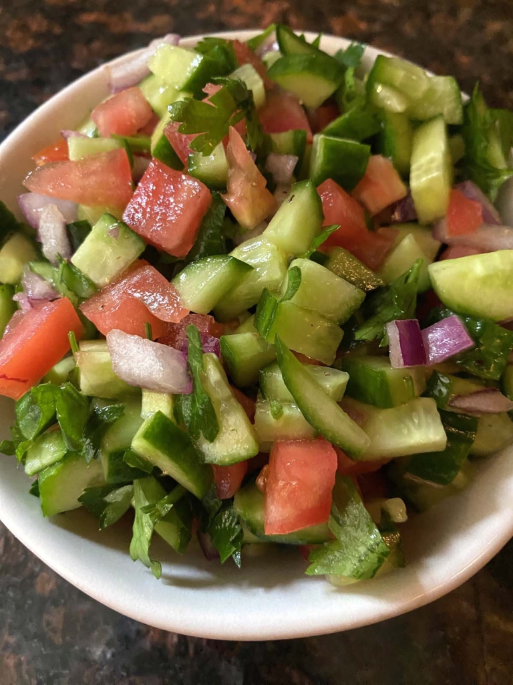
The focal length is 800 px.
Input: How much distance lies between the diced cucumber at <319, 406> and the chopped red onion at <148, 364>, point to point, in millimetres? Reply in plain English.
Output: Roughly 34 millimeters.
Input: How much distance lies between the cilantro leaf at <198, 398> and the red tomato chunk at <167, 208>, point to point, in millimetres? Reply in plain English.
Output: Roughly 43 millimeters.
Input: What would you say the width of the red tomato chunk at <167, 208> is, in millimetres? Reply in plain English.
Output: About 18 millimeters across.
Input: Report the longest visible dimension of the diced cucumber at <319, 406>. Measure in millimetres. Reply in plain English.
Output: It's 26 millimeters long.
